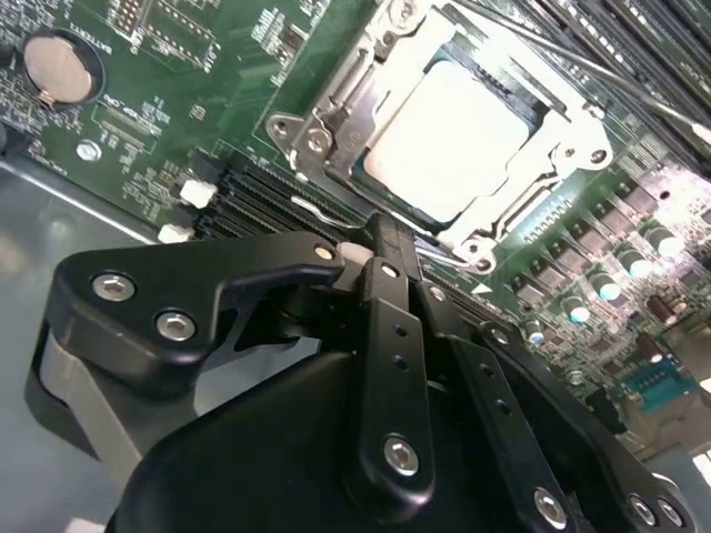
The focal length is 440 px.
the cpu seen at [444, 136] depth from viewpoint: 143 millimeters
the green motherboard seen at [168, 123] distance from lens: 152 millimeters
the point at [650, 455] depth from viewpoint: 199 millimeters
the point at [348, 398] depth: 77 millimeters
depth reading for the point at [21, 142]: 153 millimeters
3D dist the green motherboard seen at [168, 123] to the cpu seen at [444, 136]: 95 millimeters
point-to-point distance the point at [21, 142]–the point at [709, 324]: 281 millimeters
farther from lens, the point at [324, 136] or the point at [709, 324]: the point at [709, 324]
